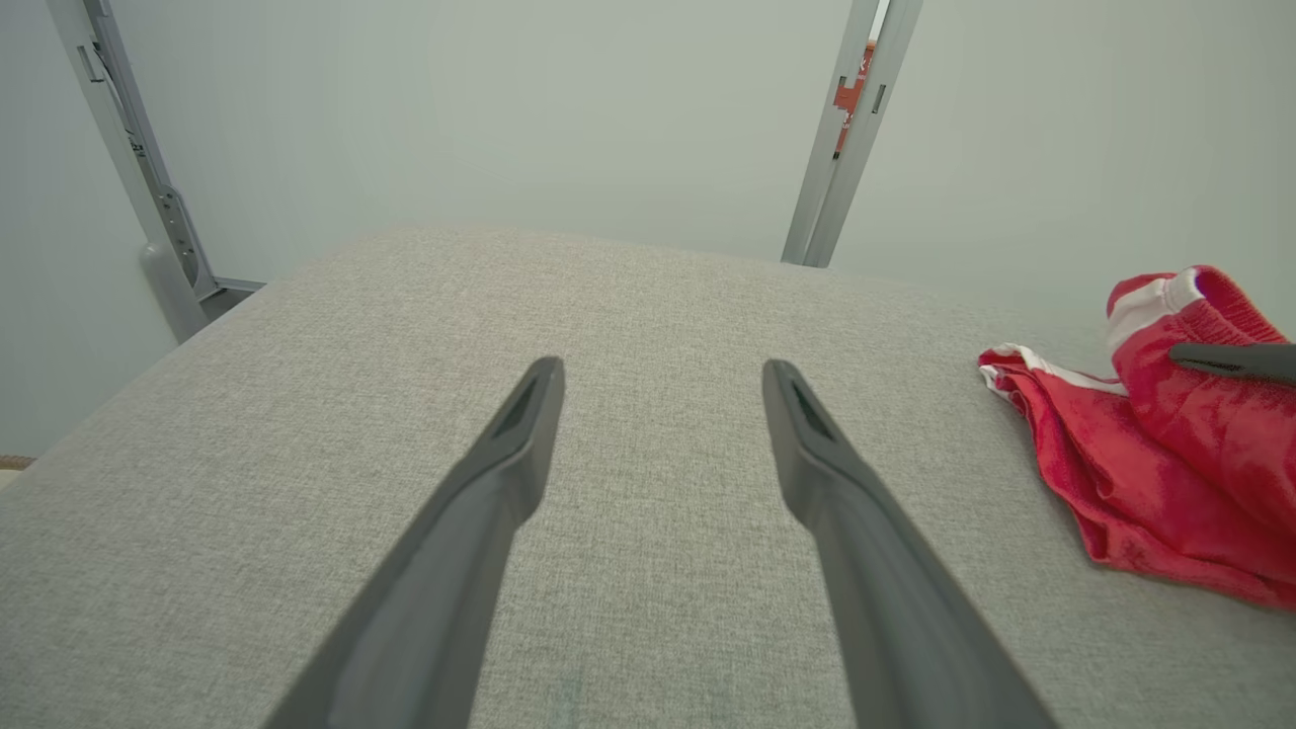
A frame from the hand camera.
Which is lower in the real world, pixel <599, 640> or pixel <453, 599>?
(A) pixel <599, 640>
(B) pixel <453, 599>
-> A
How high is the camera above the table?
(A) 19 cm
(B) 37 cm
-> A
